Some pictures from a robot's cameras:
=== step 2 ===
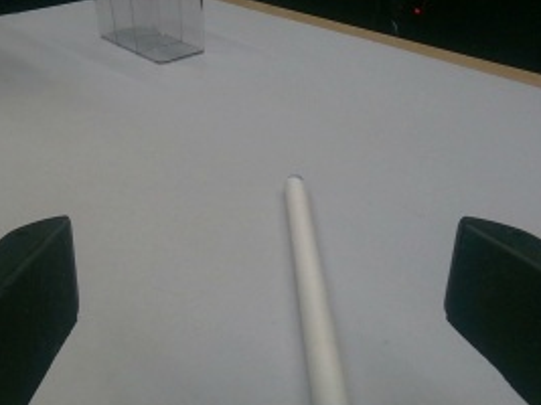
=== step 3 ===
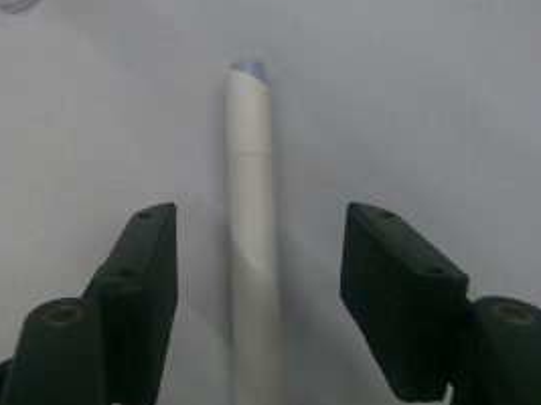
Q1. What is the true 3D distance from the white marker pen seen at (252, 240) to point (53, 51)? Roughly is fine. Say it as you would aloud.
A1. Three inches.

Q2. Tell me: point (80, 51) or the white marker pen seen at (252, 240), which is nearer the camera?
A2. The white marker pen seen at (252, 240).

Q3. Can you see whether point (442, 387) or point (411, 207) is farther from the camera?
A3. Point (411, 207).

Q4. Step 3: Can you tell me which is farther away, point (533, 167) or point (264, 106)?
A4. Point (533, 167).

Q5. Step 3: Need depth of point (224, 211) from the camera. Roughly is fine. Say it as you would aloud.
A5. Five inches.

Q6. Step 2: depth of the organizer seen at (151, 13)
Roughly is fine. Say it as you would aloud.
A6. Seventeen inches.

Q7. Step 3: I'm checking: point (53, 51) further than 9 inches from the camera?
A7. No.

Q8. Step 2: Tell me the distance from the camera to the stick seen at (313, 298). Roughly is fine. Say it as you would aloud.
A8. Seven inches.

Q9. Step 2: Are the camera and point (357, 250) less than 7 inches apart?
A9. No.

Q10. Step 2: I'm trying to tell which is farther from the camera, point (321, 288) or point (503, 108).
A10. Point (503, 108).

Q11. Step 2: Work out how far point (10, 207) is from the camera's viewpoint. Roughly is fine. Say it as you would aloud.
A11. Nine inches.

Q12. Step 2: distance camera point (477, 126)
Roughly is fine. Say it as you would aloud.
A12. Fourteen inches.

